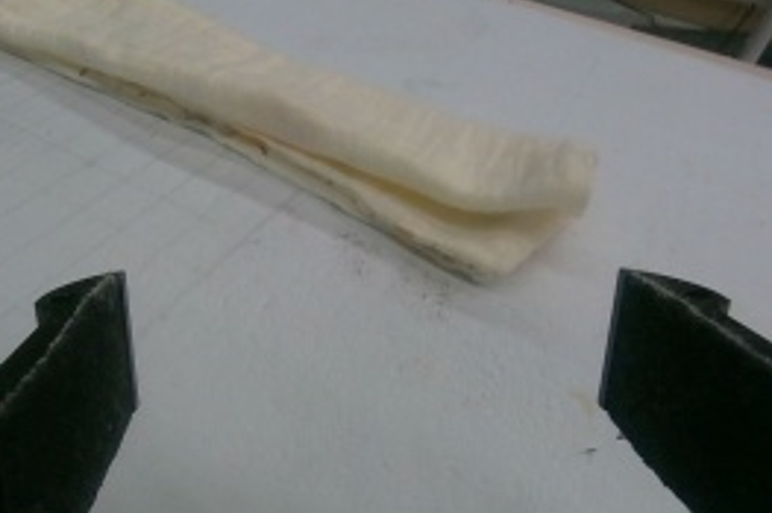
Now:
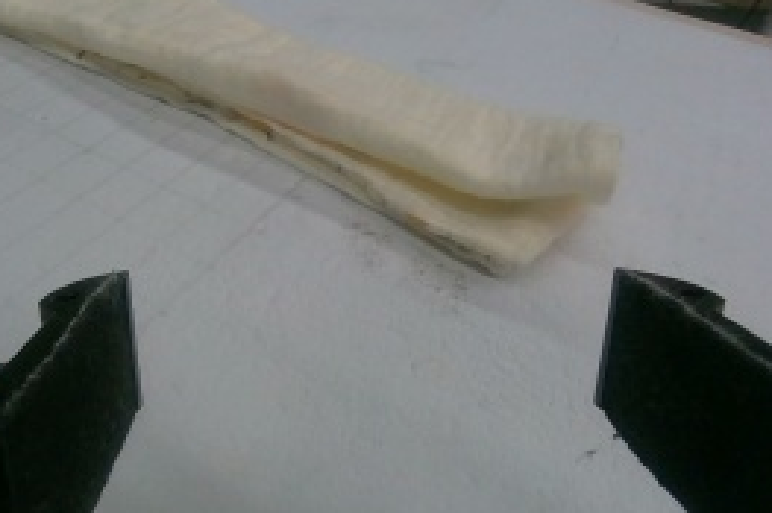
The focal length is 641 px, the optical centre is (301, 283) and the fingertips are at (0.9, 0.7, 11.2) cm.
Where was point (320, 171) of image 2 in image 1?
[312, 185]
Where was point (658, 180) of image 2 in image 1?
[633, 195]
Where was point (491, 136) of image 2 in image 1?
[475, 152]
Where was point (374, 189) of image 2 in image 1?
[363, 201]
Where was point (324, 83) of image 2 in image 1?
[316, 101]
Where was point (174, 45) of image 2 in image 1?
[174, 64]
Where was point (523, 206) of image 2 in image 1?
[504, 218]
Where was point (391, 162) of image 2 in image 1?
[380, 176]
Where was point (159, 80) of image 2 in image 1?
[159, 98]
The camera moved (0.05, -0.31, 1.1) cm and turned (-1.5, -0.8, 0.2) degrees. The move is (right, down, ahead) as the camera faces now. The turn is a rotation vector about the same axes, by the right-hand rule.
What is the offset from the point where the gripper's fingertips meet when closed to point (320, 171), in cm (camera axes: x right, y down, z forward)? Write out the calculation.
Same point in image 1: (312, 185)
Lens distortion: small
Corrected for the turn = (312, 185) rotated by (1.5, 0.8, -0.2) degrees = (321, 168)
Shift in y = 168 - 171 = -3 px, too small to triangulate
Estimated depth ~ 24.6 cm
Right of the camera = (x - centre x) * depth / focal length = (320 - 301) * 24.6 / 641 = 0.7 cm
Down from the camera = (y - centre y) * depth / focal length = (171 - 283) * 24.6 / 641 = -4.3 cm
Offset = (right, down, depth) - fingertips = (0.7, -4.3, 24.6) - (0.9, 0.7, 11.2) = (-0.2, -5.0, 13.4) cm
Would the fingertips close on that exact spot? no
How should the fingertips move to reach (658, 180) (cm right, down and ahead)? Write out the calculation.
Same point in image 1: (633, 195)
Lens distortion: small, but the shift is too small to rely on once the turn is undone
Estimated depth ~ 26.4 cm
Right of the camera ~ 14.9 cm
Down from the camera ~ -4.3 cm
Offset = (right, down, depth) - fingertips = (14.9, -4.3, 26.4) - (0.9, 0.7, 11.2) = (14.0, -5.0, 15.2) cm
Would the fingertips close on that exact spot? no
